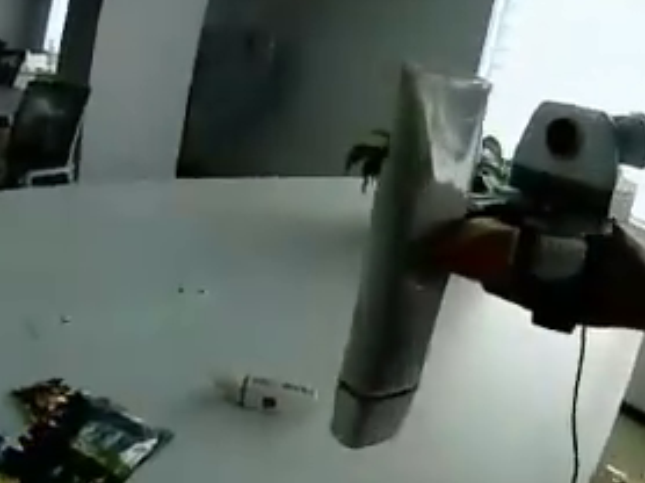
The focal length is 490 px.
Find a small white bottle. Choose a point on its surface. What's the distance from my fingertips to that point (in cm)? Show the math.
Where the fingertips would meet: at (315, 458), depth ≈ 12.4 cm
Small white bottle: at (251, 391), depth ≈ 51.3 cm
Forward = object depth - fingertip depth = 51.3 - 12.4 = 38.9 cm
Right of the fingertips ≈ -7.6 cm
Down from the fingertips ≈ 8.1 cm
Total distance = √(forward² + right² + down²) = √(38.9² + (-7.6)² + 8.1²) = 40.5 cm
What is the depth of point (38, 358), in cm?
48.9
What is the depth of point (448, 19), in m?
2.489
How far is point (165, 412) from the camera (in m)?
0.476
